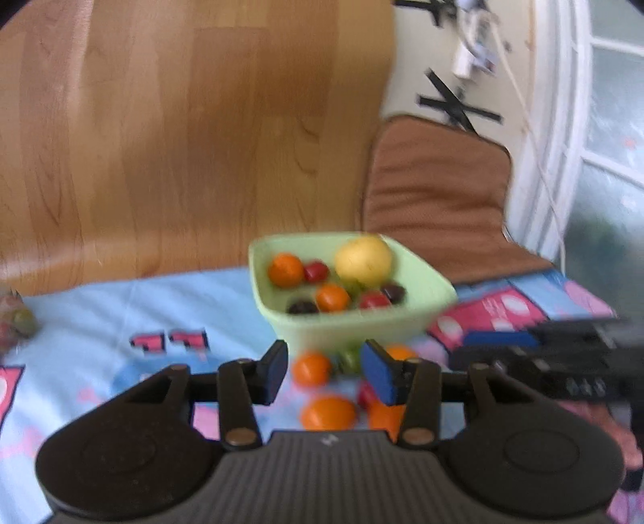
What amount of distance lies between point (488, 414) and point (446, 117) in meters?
0.514

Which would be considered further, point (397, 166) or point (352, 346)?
point (397, 166)

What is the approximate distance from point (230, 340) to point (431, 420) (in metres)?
0.220

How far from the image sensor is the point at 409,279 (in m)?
0.318

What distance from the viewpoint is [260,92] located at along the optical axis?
1.023 feet

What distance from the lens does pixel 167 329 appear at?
0.831 ft

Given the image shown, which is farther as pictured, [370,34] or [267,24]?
[370,34]

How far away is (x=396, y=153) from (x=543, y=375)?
392mm

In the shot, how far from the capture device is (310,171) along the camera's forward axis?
408 mm

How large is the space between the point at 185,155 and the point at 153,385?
0.335 meters

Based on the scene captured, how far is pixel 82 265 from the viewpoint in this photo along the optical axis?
1.033 feet

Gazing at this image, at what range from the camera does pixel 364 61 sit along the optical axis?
325 mm

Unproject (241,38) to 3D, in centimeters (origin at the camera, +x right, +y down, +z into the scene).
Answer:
(-10.5, -28.4, 26.3)

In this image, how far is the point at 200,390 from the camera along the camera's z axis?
0.087 meters

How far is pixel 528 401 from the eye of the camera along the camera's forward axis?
2.59 inches

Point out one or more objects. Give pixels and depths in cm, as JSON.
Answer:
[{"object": "wooden board", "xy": [181, 133], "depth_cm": 30.7}, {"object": "light green bowl", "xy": [354, 323], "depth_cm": 21.1}, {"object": "green fruit", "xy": [349, 360], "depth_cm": 21.6}, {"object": "brown cushioned chair", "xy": [439, 202], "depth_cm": 49.8}, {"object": "big yellow fruit", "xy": [363, 260], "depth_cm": 31.1}]

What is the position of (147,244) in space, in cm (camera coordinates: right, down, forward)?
(-25.1, -4.5, 35.9)

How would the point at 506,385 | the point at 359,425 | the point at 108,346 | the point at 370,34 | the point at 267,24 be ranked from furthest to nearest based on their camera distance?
the point at 370,34 → the point at 267,24 → the point at 108,346 → the point at 359,425 → the point at 506,385
